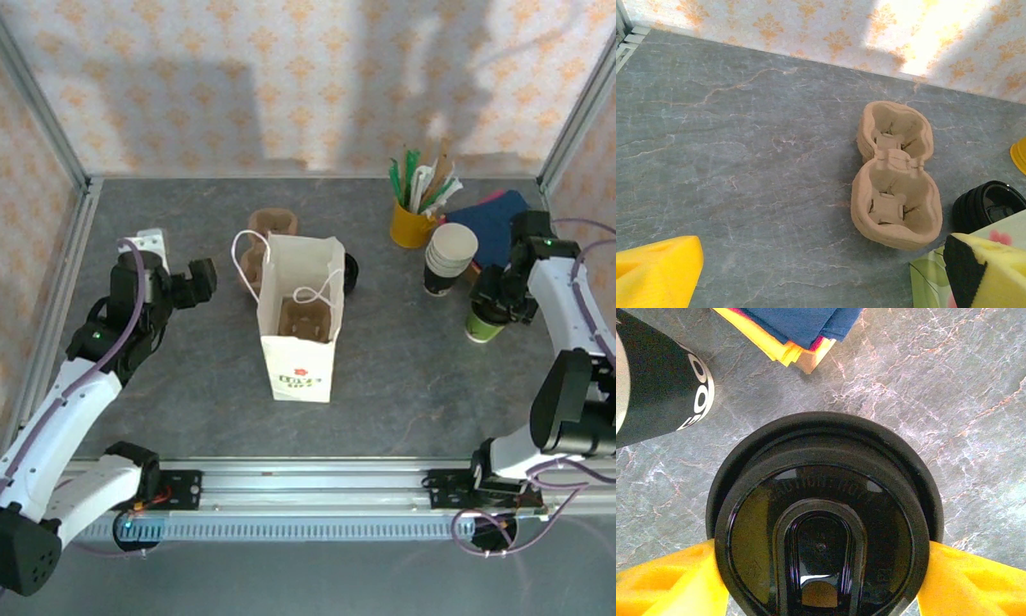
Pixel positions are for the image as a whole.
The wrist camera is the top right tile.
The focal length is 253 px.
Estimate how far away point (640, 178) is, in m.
0.32
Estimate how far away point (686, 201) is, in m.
0.32
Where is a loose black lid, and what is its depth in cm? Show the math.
Location: (987, 204)
Edge pixels: (952, 219), (1016, 190)
Size in pixels = sqrt((1016 - 952)^2 + (219 - 190)^2) = 70 px
True size ≈ 9.3 cm
Depth = focal length * true size / size in pixels = 253 * 9.3 / 70 = 33.6 cm
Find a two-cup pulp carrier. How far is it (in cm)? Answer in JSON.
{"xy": [896, 176], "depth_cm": 33.0}
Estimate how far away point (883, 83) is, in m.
0.53
